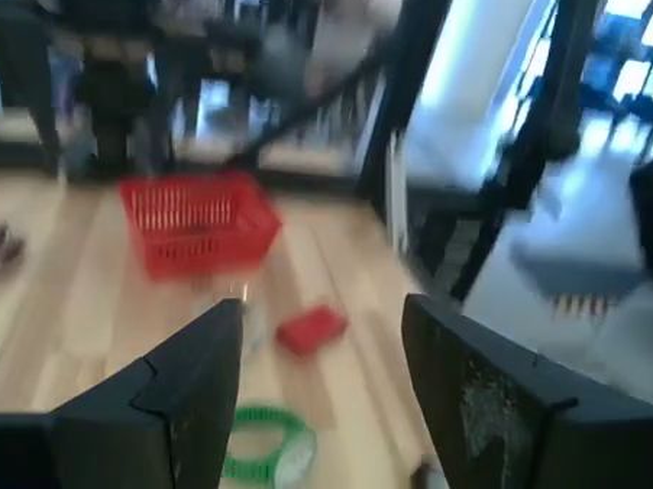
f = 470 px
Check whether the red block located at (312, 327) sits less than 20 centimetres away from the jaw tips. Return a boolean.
false

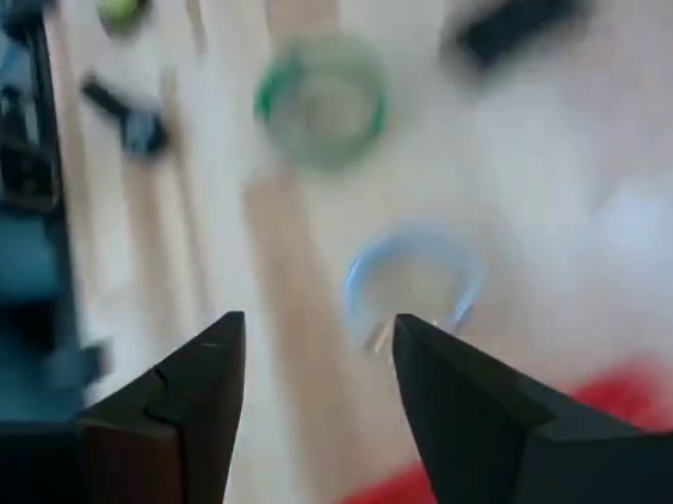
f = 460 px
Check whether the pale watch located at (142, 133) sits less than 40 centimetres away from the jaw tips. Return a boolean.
true

